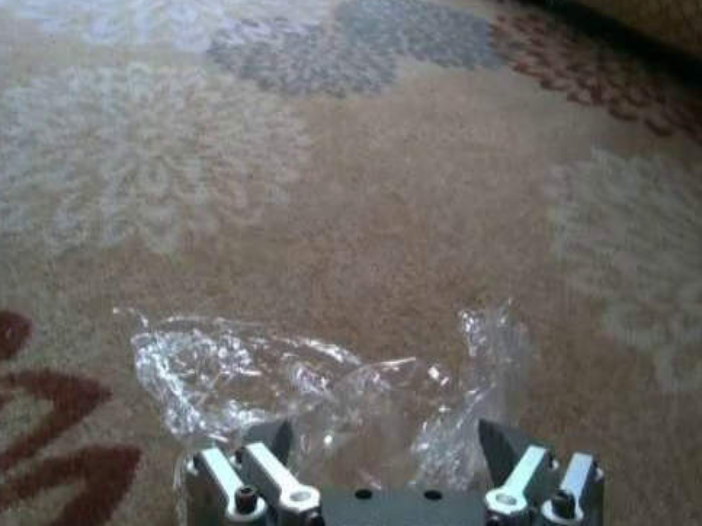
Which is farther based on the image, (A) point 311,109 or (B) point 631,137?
(B) point 631,137

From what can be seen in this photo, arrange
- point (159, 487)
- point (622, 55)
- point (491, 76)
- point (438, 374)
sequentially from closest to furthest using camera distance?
1. point (159, 487)
2. point (438, 374)
3. point (491, 76)
4. point (622, 55)

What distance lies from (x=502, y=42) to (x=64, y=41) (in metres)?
0.726

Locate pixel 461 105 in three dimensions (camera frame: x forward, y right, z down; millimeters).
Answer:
(655, 153, -163)

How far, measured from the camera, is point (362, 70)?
0.694 meters

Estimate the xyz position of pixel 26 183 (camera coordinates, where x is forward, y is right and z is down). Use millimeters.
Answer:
(403, -271, -50)

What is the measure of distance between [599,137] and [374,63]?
1.090 feet

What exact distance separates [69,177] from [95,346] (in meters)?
0.177

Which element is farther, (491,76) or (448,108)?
(491,76)

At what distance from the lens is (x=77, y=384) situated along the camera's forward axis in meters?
0.274

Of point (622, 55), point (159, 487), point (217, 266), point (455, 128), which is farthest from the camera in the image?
point (622, 55)

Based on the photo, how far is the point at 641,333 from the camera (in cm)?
36.7

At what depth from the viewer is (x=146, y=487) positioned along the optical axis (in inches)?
9.33

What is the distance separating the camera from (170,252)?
0.364 metres

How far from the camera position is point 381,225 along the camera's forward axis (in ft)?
1.394

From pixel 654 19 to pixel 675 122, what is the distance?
0.833 ft

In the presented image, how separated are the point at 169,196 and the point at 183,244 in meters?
0.059

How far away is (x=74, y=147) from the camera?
45.1 cm

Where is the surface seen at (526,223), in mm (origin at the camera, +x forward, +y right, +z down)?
(460, 173, -29)

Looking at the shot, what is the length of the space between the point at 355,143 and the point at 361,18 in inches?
17.19

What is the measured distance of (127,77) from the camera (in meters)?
0.577

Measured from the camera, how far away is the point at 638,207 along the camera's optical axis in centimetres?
51.6

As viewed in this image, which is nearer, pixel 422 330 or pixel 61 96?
pixel 422 330
